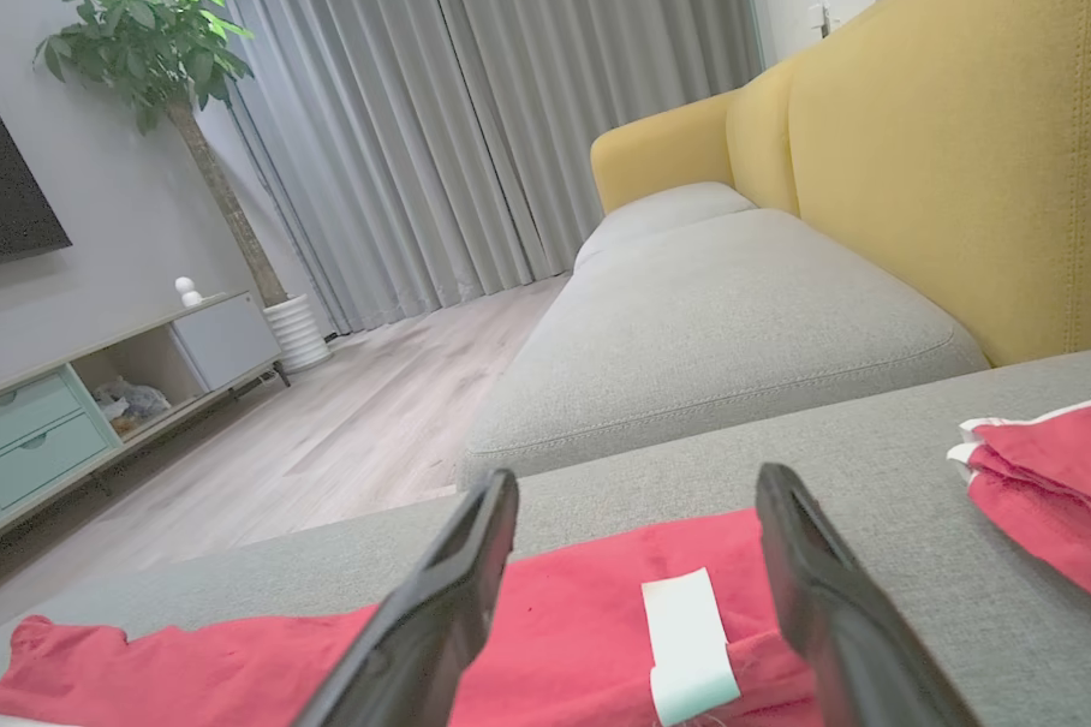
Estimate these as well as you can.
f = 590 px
Pulled directly away from the camera, would the potted plant at (144, 40) lead the way ahead of the white tag at (695, 686)? yes
Which way would a fan aimed from the potted plant at (144, 40) at the white tag at (695, 686) push the air, right or left as seen by the camera? right
Sorting by position in the frame with the lowest in the image listed first, which of the white tag at (695, 686) or the potted plant at (144, 40) comes first? the white tag
If the rule is 'grab the white tag at (695, 686) unless it is farther from the camera than the potted plant at (144, 40)', should the white tag at (695, 686) be grabbed? yes
If I'm looking into the lens and want the white tag at (695, 686) moved next to the potted plant at (144, 40), do I move it to my left or right? right
